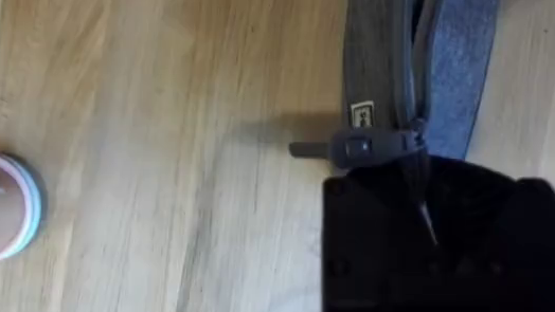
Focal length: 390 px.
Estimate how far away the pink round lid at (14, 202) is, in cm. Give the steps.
Real size: about 7.4 cm
Endpoints: (14, 156), (14, 255)
Apparent size = 255 - 156 = 99 px
Distance from the camera = focal length * real size / apparent size = 390 * 7.4 / 99 = 29.2 cm
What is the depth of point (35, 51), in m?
0.298
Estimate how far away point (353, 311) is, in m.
0.108
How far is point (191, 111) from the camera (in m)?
0.284
